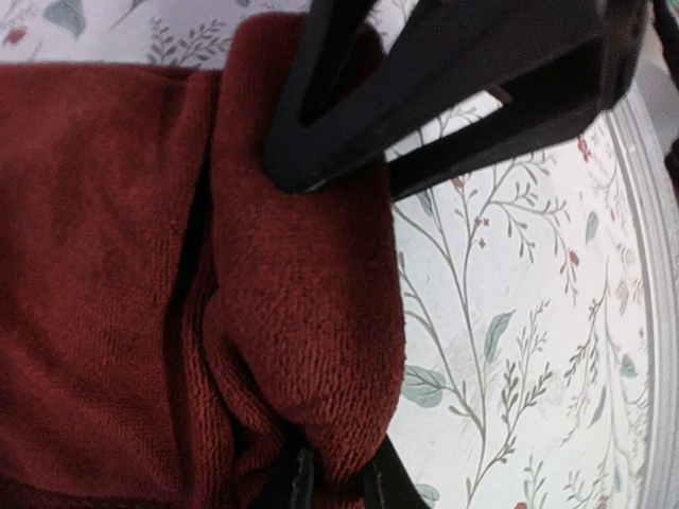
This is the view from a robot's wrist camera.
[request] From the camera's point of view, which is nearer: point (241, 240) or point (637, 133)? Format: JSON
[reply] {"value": "point (241, 240)"}
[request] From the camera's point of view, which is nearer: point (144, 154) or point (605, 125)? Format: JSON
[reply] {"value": "point (144, 154)"}
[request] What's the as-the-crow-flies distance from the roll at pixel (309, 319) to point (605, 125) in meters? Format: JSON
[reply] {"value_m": 0.289}
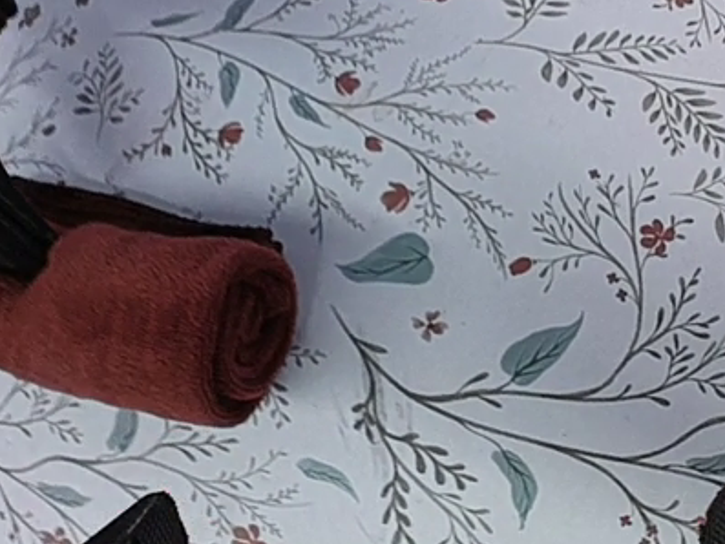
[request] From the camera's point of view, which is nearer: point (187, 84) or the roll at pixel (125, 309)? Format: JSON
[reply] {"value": "roll at pixel (125, 309)"}
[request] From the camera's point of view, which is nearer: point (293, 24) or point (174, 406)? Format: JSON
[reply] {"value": "point (174, 406)"}
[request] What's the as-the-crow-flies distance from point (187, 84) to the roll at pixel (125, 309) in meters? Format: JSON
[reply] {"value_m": 0.129}
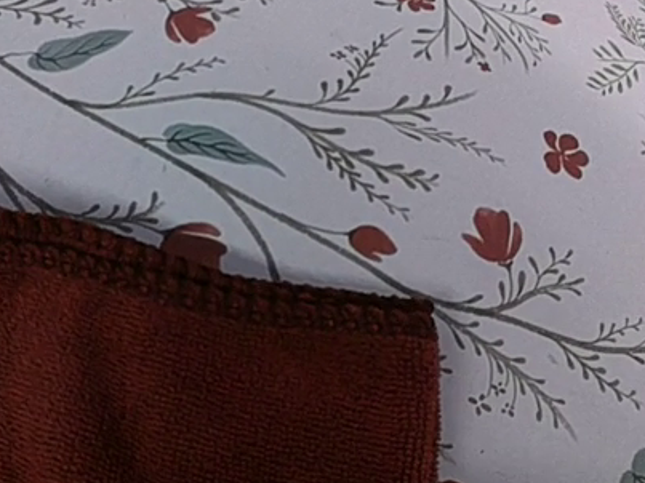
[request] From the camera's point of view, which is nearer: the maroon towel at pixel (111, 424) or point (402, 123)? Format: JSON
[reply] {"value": "maroon towel at pixel (111, 424)"}
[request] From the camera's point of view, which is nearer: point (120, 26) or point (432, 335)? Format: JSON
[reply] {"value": "point (432, 335)"}
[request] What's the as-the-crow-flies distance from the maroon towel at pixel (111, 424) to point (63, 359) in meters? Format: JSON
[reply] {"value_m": 0.016}
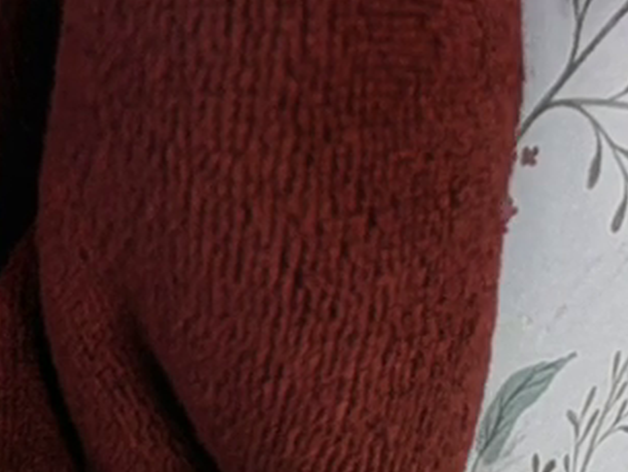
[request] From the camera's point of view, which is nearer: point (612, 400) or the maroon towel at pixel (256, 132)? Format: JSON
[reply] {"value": "maroon towel at pixel (256, 132)"}
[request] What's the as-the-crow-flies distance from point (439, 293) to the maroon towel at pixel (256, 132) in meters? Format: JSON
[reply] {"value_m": 0.024}
